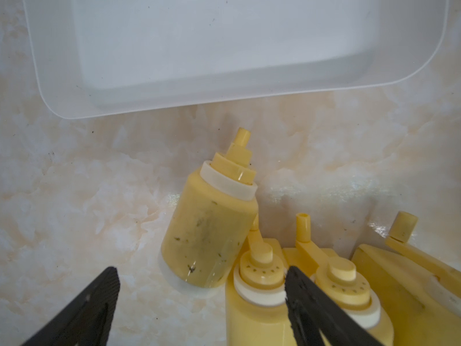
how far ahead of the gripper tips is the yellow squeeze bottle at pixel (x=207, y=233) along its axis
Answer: I'd say 13 mm.
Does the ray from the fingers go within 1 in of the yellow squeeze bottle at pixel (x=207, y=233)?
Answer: yes
